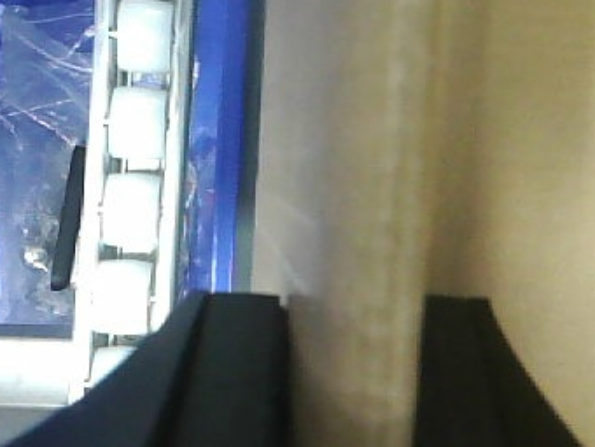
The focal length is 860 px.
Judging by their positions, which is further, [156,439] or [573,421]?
[573,421]

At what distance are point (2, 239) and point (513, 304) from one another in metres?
0.602

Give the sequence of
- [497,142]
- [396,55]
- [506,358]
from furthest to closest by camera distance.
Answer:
[497,142], [506,358], [396,55]

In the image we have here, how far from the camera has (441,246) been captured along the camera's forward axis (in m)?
0.355

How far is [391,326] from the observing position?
0.083 meters

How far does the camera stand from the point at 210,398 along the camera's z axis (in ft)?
0.307

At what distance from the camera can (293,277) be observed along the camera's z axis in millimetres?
105

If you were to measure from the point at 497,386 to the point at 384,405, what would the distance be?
1.7cm

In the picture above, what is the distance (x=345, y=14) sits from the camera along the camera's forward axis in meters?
0.083

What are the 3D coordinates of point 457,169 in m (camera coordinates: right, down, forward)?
(0.063, -0.021, 0.337)

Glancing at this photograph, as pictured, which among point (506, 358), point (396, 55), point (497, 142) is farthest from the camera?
point (497, 142)

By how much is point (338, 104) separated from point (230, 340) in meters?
0.035

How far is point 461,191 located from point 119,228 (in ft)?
0.469

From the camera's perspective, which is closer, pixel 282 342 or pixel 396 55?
pixel 396 55

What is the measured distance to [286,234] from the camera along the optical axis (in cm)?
11.1

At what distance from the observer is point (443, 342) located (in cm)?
10.4

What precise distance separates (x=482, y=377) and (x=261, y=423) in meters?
0.026

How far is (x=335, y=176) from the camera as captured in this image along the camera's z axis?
0.084m

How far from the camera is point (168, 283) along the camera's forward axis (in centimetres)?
38.6

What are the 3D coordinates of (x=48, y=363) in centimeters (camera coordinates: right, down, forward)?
(-11.0, 6.1, 38.9)

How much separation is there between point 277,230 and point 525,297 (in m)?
0.227

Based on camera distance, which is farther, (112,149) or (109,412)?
(112,149)

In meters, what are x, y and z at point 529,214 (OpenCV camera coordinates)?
(0.088, -0.003, 0.328)
